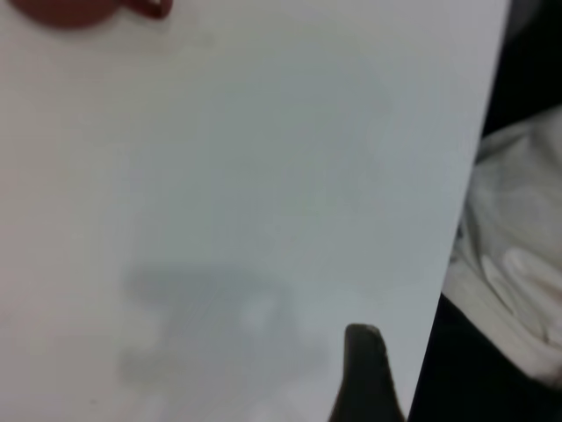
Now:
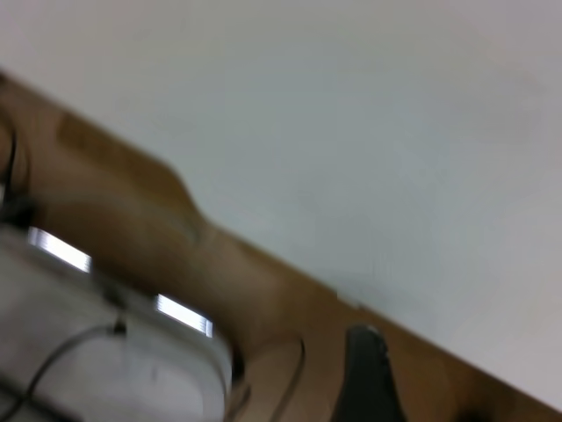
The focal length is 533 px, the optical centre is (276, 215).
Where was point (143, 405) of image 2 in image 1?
out of view
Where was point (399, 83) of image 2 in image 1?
[103, 185]
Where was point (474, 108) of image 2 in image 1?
[192, 205]
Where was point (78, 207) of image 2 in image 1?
out of view
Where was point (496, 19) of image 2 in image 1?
[202, 107]
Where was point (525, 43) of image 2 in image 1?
[236, 130]
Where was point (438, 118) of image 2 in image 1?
[153, 220]
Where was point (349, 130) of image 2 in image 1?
[46, 248]
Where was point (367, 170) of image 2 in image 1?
[76, 291]
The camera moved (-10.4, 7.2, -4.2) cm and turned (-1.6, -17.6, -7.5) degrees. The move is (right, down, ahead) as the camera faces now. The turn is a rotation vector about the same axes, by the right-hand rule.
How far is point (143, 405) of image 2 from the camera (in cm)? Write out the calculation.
Same point in image 1: out of view, so can't triangulate
Estimated depth ≈ 44.6 cm
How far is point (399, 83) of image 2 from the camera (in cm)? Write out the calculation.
Same point in image 1: (103, 185)
Lens distortion: small
Corrected for the turn = (103, 185) rotated by (1.6, 17.6, 7.5) degrees = (278, 161)
Shift in x = 278 - 399 = -121 px
Pixels from centre = 278 - 276 = 2 px
Depth = (focal length * move right - pixels from centre * move ahead) / shift = (533 * (-10.4) - 2 * (-4.2)) / (-121) = (-5543.2 - (-8.4)) / (-121) = -5534.8 / (-121) = 45.7 cm
